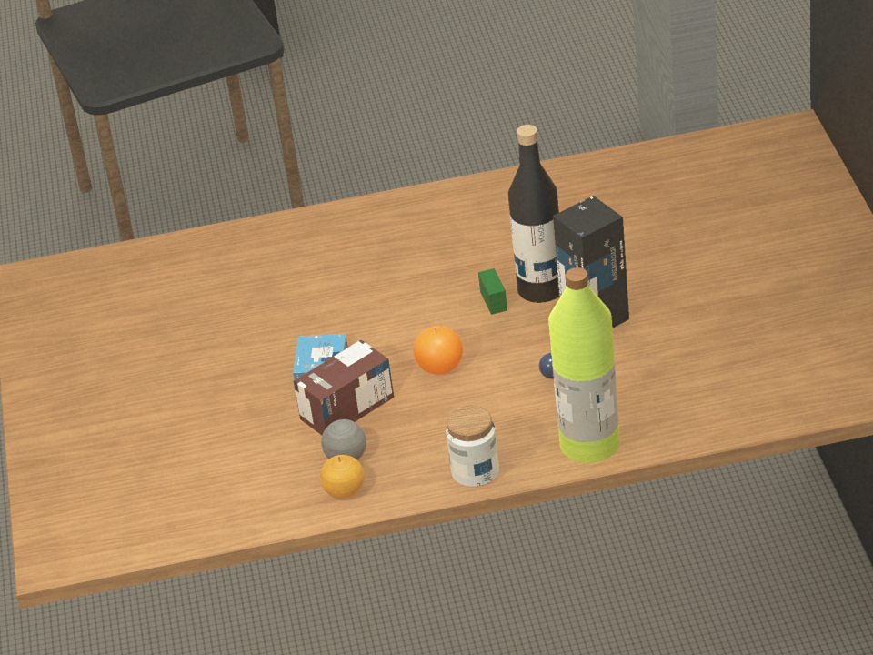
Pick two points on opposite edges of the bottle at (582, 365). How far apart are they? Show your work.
Physical span ≈ 8.6 cm
Endpoints: (553, 367), (614, 363)
Span in the image = √((614 − 553)² + (367 − 363)²) = 61 px
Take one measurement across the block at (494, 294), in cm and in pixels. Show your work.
Physical span ≈ 7.2 cm
Endpoints: (483, 271), (502, 311)
Span in the image = √((502 − 483)² + (311 − 271)²) = 44 px
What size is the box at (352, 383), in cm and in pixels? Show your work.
Physical span ≈ 15.5 cm
Endpoints: (299, 416), (388, 362)
Span in the image = √((388 − 299)² + (416 − 362)²) = 104 px
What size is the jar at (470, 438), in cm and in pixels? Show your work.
Physical span ≈ 11.7 cm
Endpoints: (467, 405), (476, 486)
Span in the image = √((476 − 467)² + (486 − 405)²) = 81 px
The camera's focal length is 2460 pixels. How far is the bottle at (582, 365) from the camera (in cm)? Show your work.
Depth = focal length × physical span / span in the image = 2460 × 8.6 / 61 = 346.8 cm
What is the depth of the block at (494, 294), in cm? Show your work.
Depth = focal length × physical span / span in the image = 2460 × 7.2 / 44 = 402.5 cm
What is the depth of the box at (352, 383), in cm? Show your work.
Depth = focal length × physical span / span in the image = 2460 × 15.5 / 104 = 366.6 cm
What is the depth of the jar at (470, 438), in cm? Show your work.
Depth = focal length × physical span / span in the image = 2460 × 11.7 / 81 = 355.3 cm
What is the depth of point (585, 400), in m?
3.48
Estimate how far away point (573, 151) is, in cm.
548.9
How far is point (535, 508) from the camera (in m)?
4.60
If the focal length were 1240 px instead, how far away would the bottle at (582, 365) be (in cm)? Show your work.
Depth = focal length × physical span / span in the image = 1240 × 8.6 / 61 = 174.8 cm
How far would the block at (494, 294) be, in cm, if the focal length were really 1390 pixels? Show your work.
Depth = focal length × physical span / span in the image = 1390 × 7.2 / 44 = 227.5 cm
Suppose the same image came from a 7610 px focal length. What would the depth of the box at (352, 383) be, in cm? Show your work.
Depth = focal length × physical span / span in the image = 7610 × 15.5 / 104 = 1134.2 cm
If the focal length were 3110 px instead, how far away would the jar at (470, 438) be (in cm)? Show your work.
Depth = focal length × physical span / span in the image = 3110 × 11.7 / 81 = 449.2 cm
